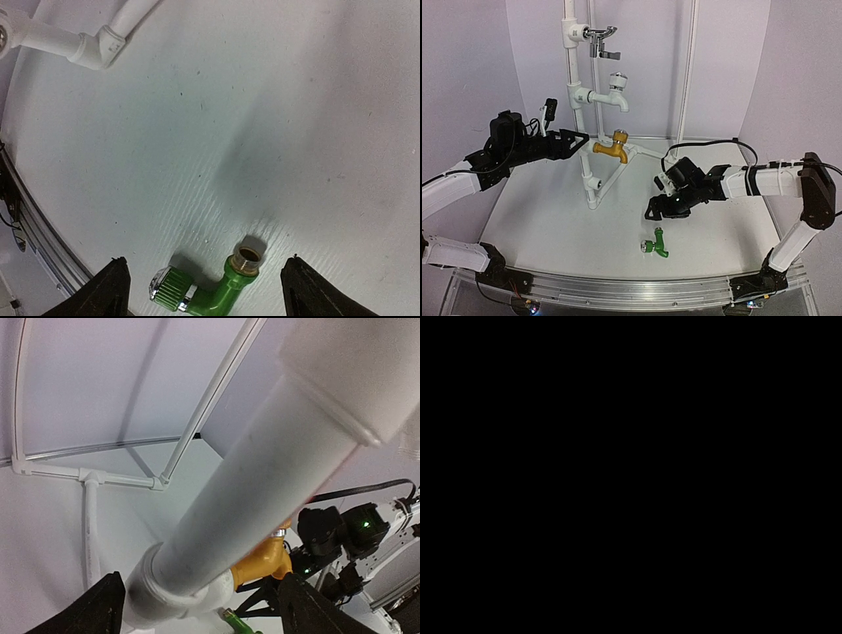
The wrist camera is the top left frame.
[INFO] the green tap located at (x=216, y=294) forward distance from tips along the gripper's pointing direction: 3.3 cm
